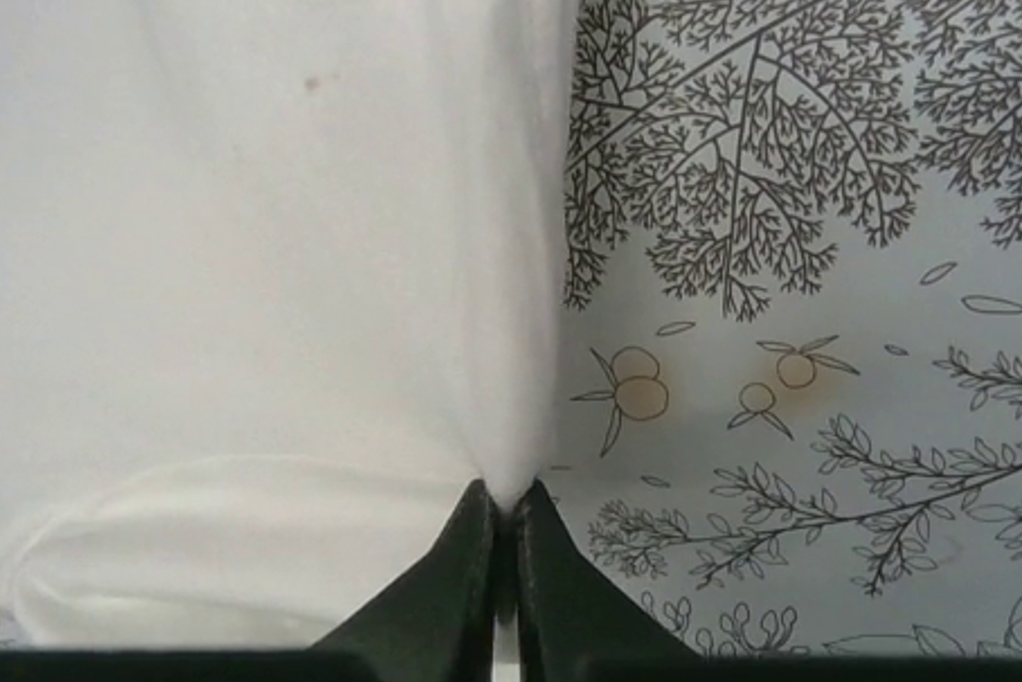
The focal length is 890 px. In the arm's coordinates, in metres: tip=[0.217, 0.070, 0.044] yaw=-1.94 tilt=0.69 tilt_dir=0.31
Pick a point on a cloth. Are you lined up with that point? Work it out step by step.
Cloth: at (181, 174)
Going straight down, the gripper lands at: (593, 425)
Gap right in the picture ≈ -0.102 m
Gap up in the picture ≈ 0.045 m
Picture right, in the arm's axes = (cos(yaw), sin(yaw)) = (cos(-1.94), sin(-1.94)) = (-0.361, -0.933)
Picture up, in the arm's axes = (-sin(yaw), cos(yaw)) = (0.933, -0.361)
Move = gap right × picture right + gap up × picture up = -0.102 × (-0.361, -0.933) + 0.045 × (0.933, -0.361) = (0.079, 0.079) m
New position = tip + move = (0.217, 0.070) + (0.079, 0.079) = (0.296, 0.149) m
Length of the move = √(0.079² + 0.079²) = 0.112 m
Lined up (within 0.02 m)? 0.112 ≥ 0.02, so no
